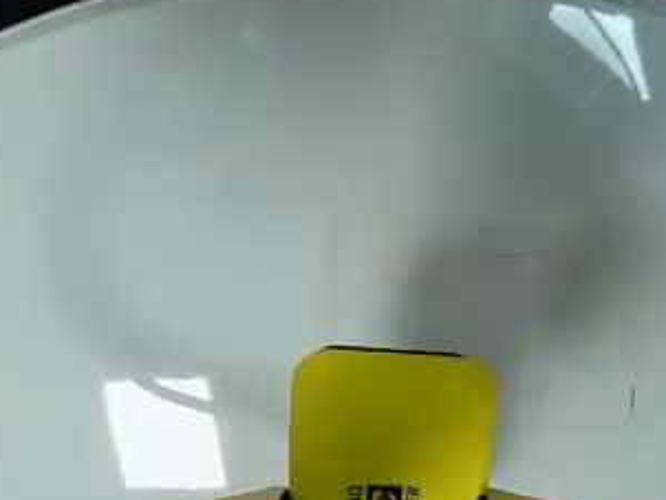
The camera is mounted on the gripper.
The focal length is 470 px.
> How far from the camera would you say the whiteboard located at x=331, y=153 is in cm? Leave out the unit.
20.8
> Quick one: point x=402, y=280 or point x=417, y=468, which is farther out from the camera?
point x=402, y=280
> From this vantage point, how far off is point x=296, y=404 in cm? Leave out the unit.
9.7
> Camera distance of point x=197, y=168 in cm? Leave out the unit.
20.9
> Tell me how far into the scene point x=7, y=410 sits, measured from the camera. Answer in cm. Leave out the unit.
20.3
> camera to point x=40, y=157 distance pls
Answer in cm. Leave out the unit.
21.1
